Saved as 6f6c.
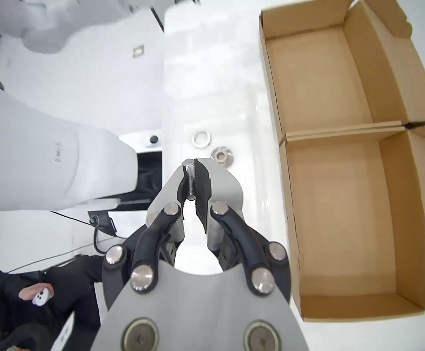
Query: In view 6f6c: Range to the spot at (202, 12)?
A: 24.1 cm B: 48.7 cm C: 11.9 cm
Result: B
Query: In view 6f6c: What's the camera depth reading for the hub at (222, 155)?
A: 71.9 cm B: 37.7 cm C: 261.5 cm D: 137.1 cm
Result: B
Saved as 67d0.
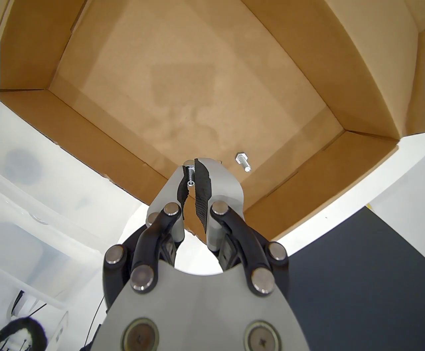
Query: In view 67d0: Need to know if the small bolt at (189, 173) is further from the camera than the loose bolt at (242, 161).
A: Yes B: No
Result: B
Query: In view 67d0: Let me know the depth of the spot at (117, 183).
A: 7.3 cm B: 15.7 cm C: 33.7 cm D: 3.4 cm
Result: B
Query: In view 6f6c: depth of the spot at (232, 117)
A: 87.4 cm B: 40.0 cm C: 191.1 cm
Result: B
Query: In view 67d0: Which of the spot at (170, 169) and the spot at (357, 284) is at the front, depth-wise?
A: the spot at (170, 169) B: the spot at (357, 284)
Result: A
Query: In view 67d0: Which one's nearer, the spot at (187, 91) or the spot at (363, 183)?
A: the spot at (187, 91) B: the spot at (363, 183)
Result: A
